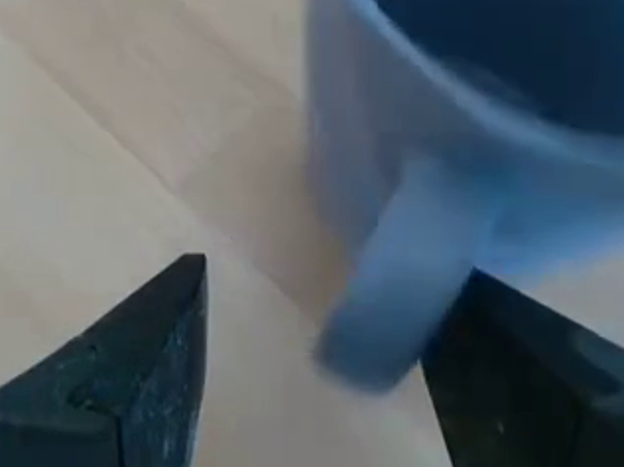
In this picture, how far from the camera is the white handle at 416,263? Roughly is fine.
approximately 8 cm
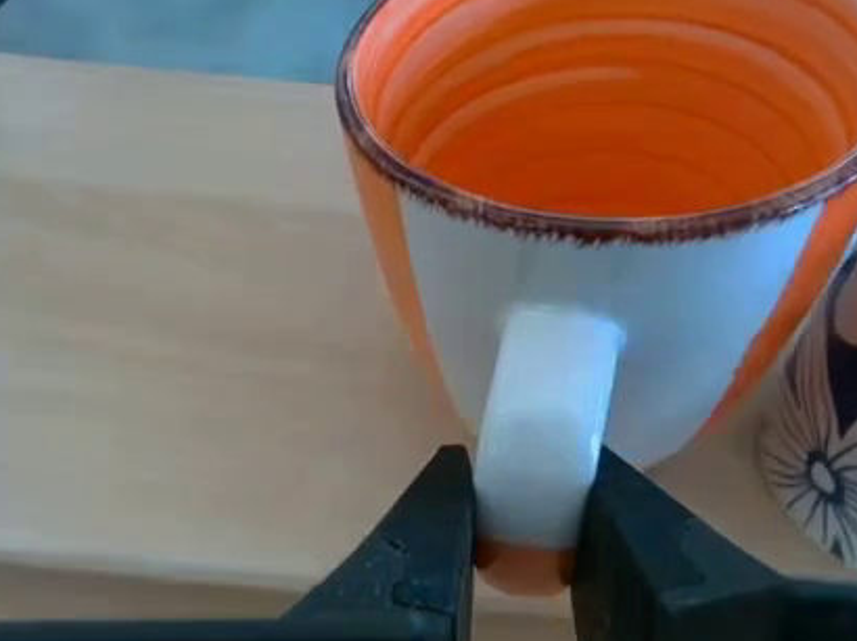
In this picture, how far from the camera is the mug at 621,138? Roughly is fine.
approximately 15 cm
